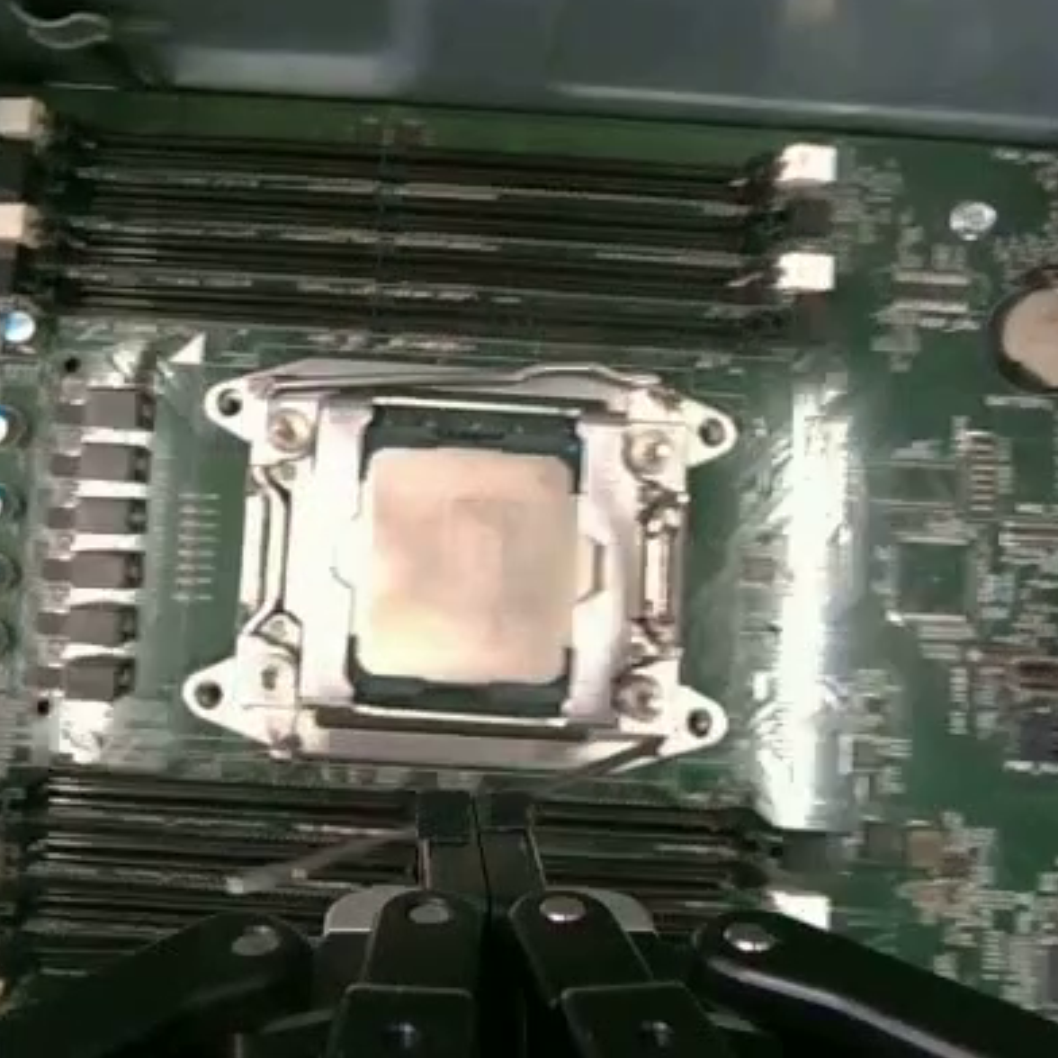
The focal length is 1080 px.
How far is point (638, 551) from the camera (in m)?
0.202
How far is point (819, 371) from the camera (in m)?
0.212
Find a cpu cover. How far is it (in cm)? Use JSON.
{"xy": [473, 395], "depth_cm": 20.8}
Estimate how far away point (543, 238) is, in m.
0.212
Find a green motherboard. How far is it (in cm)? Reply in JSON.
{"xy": [932, 549], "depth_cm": 20.9}
